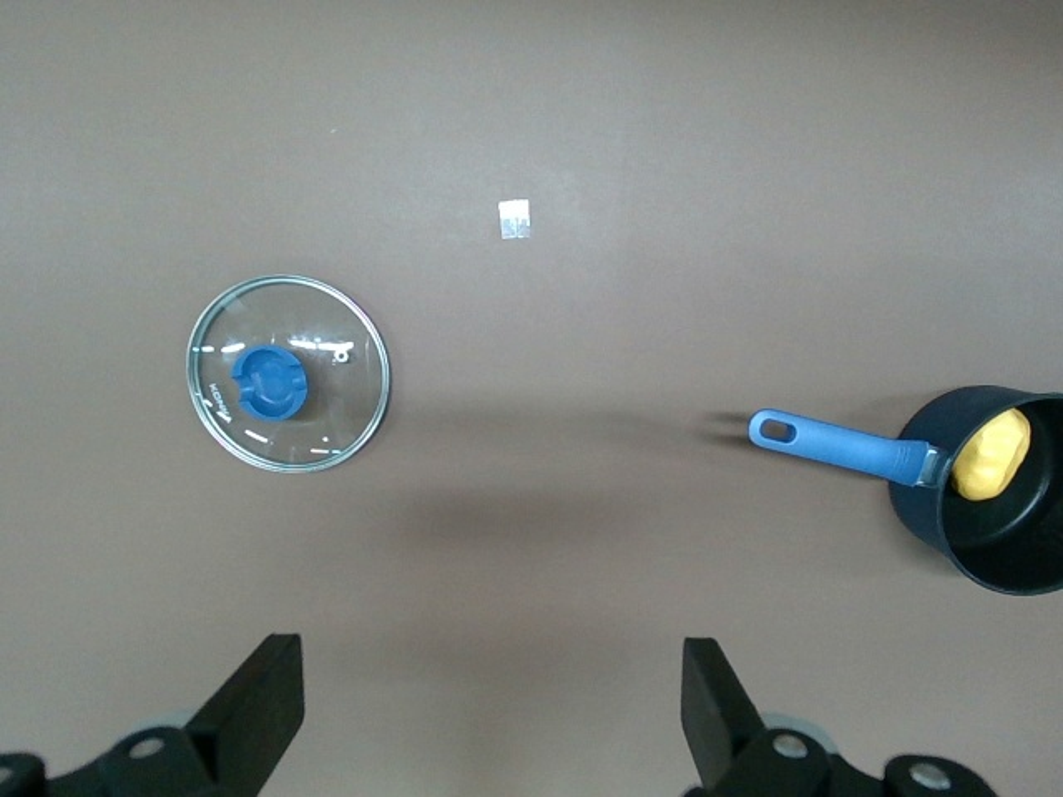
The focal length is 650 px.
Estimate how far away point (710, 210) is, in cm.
54.4
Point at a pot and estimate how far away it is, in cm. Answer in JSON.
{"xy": [990, 512], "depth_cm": 58.9}
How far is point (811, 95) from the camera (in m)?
0.529
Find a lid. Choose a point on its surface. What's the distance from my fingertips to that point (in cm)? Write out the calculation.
Where the fingertips would meet: at (496, 648), depth ≈ 16.4 cm
Lid: at (288, 399), depth ≈ 51.4 cm
Forward = object depth - fingertip depth = 51.4 - 16.4 = 35.0 cm
Right of the fingertips ≈ -18.9 cm
Down from the fingertips ≈ -6.7 cm
Distance = sqrt(forward^2 + right^2 + down^2) = sqrt(35.0^2 + (-18.9)^2 + (-6.7)^2) = 40.3 cm
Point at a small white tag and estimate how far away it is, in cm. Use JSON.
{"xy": [515, 221], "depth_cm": 54.0}
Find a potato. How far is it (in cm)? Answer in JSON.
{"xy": [994, 455], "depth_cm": 53.2}
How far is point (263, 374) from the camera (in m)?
0.511
